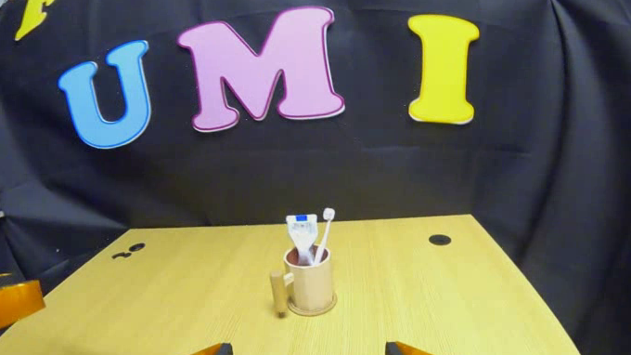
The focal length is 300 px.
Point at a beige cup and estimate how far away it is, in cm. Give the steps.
Position in the image: (304, 288)
Endpoints: (271, 286), (332, 278)
Span in the image = sqrt((332 - 271)**2 + (286 - 278)**2) = 62 px
True span ~ 10.2 cm
Depth = focal length * true span / span in the image = 300 * 10.2 / 62 = 49.4 cm
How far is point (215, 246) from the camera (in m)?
0.755
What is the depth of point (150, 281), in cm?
62.9
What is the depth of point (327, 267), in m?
0.475
